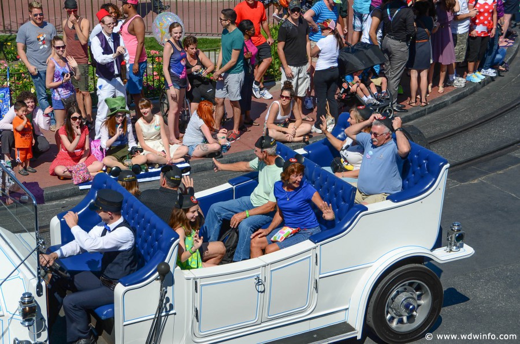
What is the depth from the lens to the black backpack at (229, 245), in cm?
633.6
